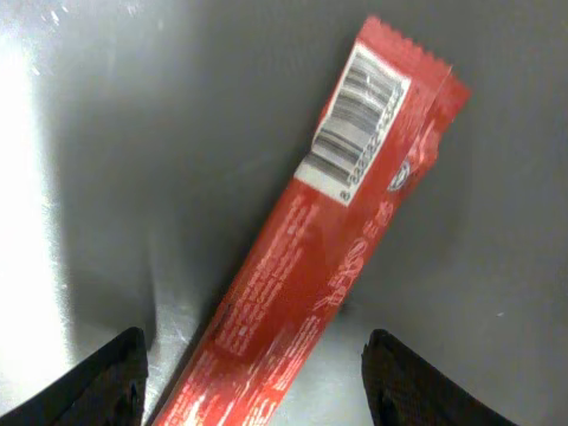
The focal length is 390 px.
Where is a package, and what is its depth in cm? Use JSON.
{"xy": [400, 96], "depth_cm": 8.9}
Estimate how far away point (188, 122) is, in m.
0.090
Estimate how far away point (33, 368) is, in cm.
9.8
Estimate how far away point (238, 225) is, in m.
0.096
